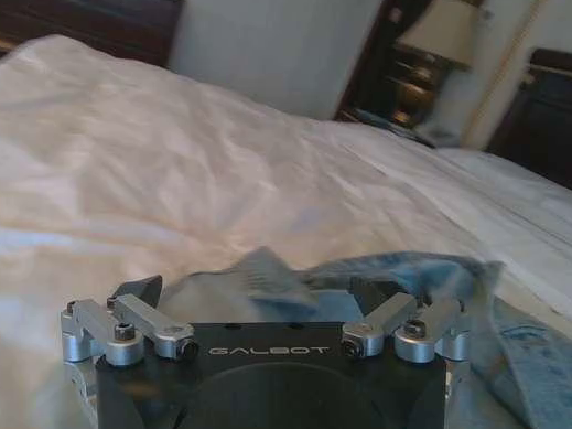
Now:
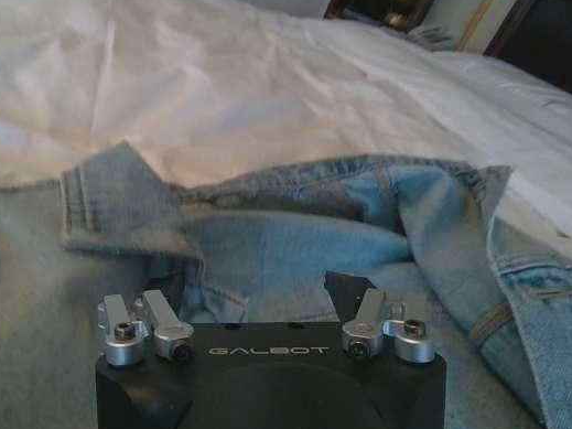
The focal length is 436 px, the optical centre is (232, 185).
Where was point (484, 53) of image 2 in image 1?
[484, 150]
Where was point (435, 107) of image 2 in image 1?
[446, 206]
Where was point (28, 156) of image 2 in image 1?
[185, 251]
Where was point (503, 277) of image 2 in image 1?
[500, 334]
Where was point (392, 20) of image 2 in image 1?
[399, 118]
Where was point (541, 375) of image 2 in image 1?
[526, 391]
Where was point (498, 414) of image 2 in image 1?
[506, 426]
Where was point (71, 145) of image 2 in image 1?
[204, 243]
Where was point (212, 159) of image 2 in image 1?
[292, 252]
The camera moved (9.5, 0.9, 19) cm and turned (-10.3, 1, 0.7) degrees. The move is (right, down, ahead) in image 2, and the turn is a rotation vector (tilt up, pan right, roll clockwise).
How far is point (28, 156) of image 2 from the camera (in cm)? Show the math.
In image 1: (185, 251)
Lens distortion: small
With the camera's turn undone = (185, 251) rotated by (10.3, -1, -0.7) degrees = (178, 173)
Disparity in x = 178 − 28 = 150 px
Pixels from centre = 178 − 232 = -54 px
Depth = (focal length × move right − pixels from centre × move ahead) ÷ disparity = (436 × 9.5 − (-54) × 19) ÷ 150 = (4142 − (-1026)) ÷ 150 = 5168 ÷ 150 = 34.5 cm
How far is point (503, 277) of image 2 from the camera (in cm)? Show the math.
In image 1: (500, 334)
Lens distortion: small
With the camera's turn undone = (500, 334) rotated by (10.3, -1, -0.7) degrees = (480, 247)
Disparity in y = 247 − 277 = -30 px
Pixels from centre = 247 − 185 = 62 px
Depth = (focal length × move down − pixels from centre × move ahead) ÷ disparity = (436 × 0.9 − 62 × 19) ÷ (-30) = (392.4 − 1178) ÷ (-30) = -785.6 ÷ (-30) = 26.2 cm
